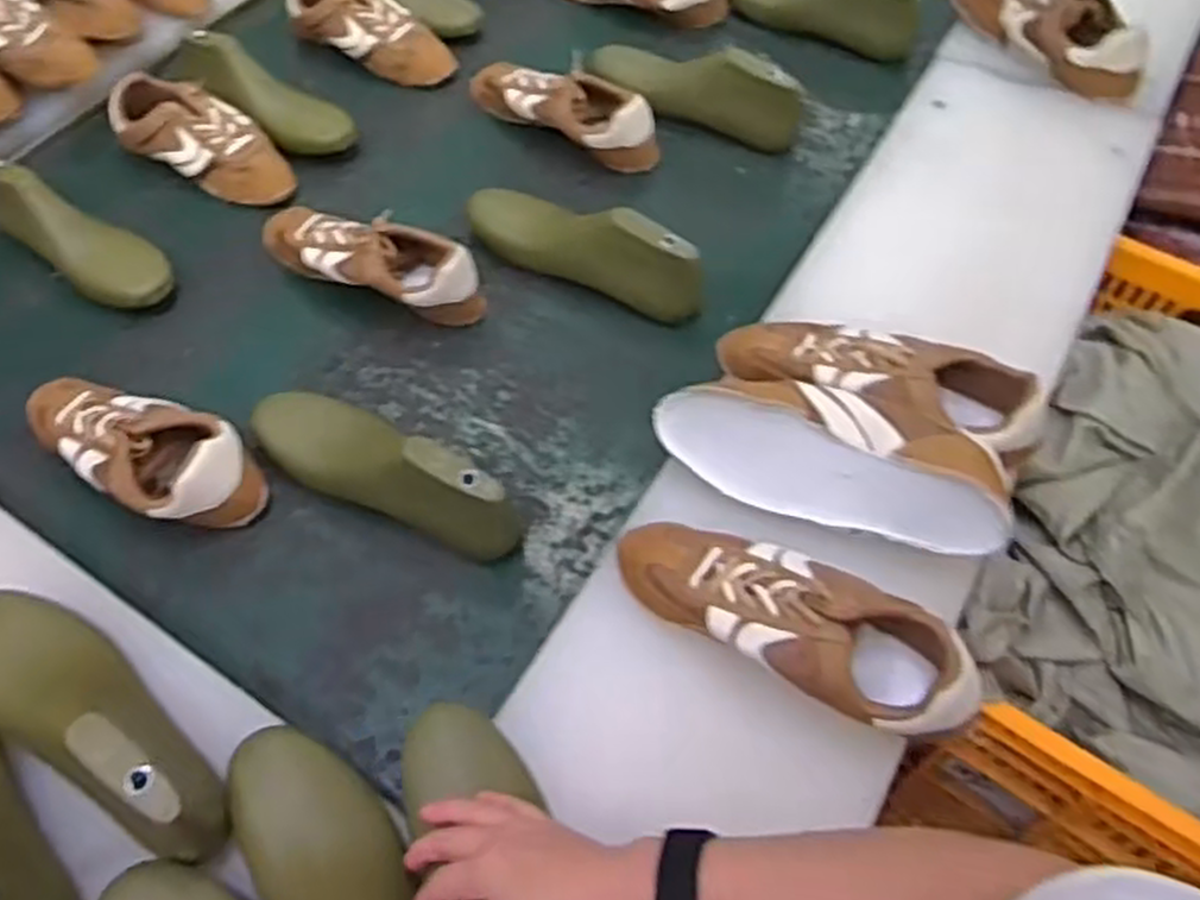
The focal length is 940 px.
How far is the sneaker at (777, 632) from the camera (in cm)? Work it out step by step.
Edges: (620, 539), (982, 706)
Actual span across the view ≈ 28.1 cm
Apparent span = √((982 − 620)² + (706 − 539)²) = 399 px
Depth = focal length × actual span ÷ apparent span = 940 × 28.1 ÷ 399 = 66.2 cm
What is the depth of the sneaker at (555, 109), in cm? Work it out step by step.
Edges: (474, 75), (659, 159)
Actual span across the view ≈ 23.8 cm
Apparent span = √((659 − 474)² + (159 − 75)²) = 203 px
Depth = focal length × actual span ÷ apparent span = 940 × 23.8 ÷ 203 = 110.2 cm
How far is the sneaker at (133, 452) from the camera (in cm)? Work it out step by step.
Edges: (28, 421), (269, 490)
Actual span across the view ≈ 22.1 cm
Apparent span = √((269 − 28)² + (490 − 421)²) = 251 px
Depth = focal length × actual span ÷ apparent span = 940 × 22.1 ÷ 251 = 82.8 cm
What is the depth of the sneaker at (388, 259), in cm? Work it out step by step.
Edges: (264, 223), (485, 301)
Actual span across the view ≈ 24.0 cm
Apparent span = √((485 − 264)² + (301 − 223)²) = 234 px
Depth = focal length × actual span ÷ apparent span = 940 × 24.0 ÷ 234 = 96.4 cm
